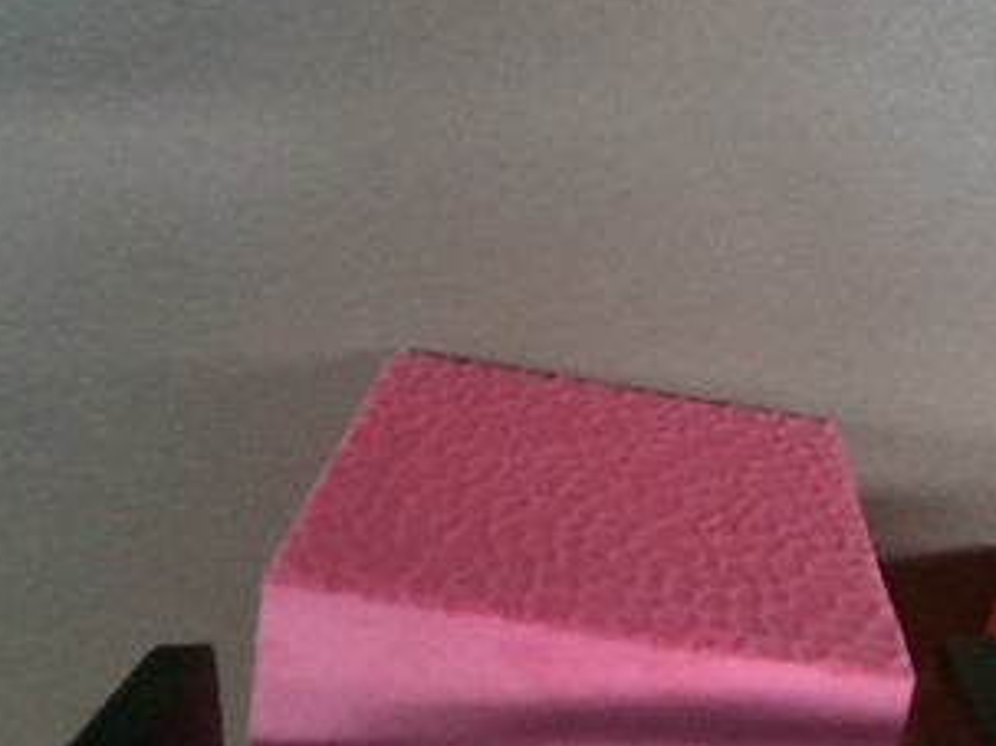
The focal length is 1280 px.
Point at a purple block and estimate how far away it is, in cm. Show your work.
Position in the image: (586, 678)
Endpoints: (257, 663), (904, 702)
Size in the image = √((904 - 257)² + (702 - 663)²) = 648 px
True size ≈ 5.9 cm
Depth = focal length · true size / size in the image = 1280 · 5.9 / 648 = 11.7 cm
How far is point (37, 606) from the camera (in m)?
0.18
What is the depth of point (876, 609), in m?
0.13
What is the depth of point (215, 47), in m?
0.16
